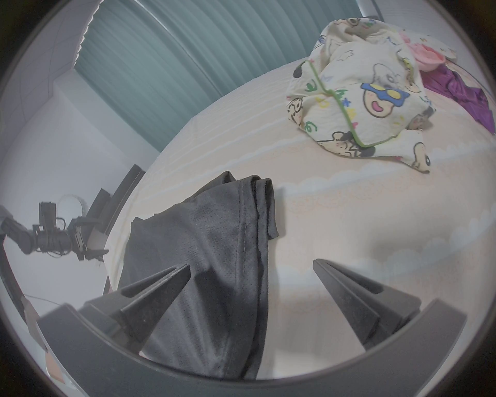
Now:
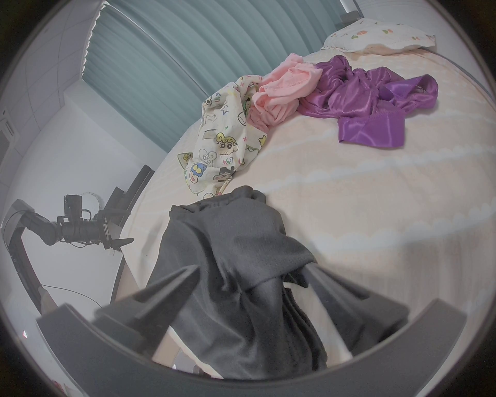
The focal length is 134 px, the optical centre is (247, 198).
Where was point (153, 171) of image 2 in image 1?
[143, 172]
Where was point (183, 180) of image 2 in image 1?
[242, 149]
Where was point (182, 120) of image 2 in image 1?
[181, 115]
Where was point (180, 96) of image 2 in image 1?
[182, 88]
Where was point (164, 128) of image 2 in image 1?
[160, 124]
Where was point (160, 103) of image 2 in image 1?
[158, 95]
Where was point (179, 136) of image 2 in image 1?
[176, 134]
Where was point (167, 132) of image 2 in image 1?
[162, 129]
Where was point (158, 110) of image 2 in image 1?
[155, 103]
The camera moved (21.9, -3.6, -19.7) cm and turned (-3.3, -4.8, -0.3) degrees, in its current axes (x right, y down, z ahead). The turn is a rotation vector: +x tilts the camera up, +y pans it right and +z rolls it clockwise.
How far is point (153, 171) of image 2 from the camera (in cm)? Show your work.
In image 1: (143, 172)
Lens distortion: too large to triangulate
Depth ≈ 219.2 cm
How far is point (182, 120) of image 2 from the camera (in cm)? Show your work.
In image 1: (181, 115)
Lens distortion: too large to triangulate
Depth ≈ 172.0 cm
